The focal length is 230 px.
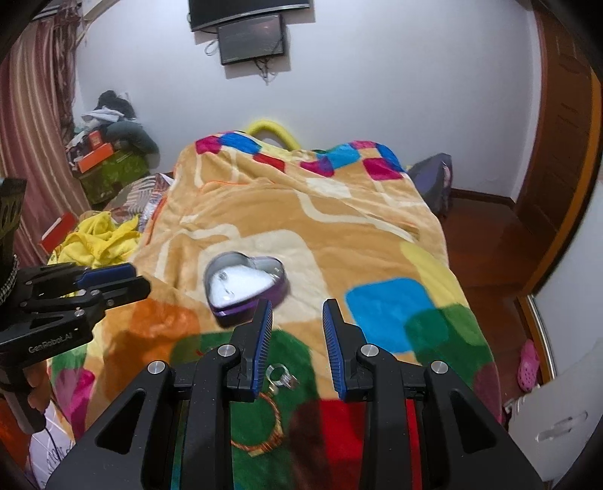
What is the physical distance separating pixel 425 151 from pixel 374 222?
132.8 cm

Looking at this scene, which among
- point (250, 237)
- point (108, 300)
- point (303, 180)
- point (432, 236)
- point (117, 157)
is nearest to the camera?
point (108, 300)

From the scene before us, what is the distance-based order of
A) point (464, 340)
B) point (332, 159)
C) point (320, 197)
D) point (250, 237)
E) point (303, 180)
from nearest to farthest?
point (464, 340) → point (250, 237) → point (320, 197) → point (303, 180) → point (332, 159)

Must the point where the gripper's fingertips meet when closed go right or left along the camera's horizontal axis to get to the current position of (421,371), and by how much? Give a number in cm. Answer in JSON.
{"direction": "right", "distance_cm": 4.3}

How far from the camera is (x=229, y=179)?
600mm

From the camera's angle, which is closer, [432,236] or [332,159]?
[432,236]

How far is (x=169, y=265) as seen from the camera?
1.041 ft

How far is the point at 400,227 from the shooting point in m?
0.462

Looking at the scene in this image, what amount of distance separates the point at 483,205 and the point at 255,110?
1.857 meters

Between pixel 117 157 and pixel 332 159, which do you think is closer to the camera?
pixel 332 159

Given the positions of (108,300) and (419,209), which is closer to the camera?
(108,300)

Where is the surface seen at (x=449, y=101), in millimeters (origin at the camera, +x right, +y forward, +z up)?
(988, 1008, 945)

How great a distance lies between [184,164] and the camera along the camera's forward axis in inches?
26.02

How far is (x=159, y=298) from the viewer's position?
257mm

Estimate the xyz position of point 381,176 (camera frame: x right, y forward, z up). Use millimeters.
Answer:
(261, 637, 220)

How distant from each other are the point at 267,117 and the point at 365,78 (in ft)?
2.171

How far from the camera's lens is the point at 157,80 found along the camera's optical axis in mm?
1102

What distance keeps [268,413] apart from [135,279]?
0.154 m

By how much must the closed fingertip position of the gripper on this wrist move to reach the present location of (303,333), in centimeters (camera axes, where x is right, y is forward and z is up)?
(0.9, 9.6, -4.8)

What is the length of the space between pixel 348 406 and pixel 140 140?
6.209 feet

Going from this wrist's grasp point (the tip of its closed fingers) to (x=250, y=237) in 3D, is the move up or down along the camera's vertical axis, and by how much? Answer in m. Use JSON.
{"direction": "up", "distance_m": 0.056}

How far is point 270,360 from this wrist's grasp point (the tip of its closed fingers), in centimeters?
10.7

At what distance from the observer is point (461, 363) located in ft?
0.580

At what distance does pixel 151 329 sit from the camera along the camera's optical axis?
0.218m

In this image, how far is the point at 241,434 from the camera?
0.484 ft

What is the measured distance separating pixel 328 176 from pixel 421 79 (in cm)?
107.0

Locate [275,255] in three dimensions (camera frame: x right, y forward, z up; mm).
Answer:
(-27, 333, -8)
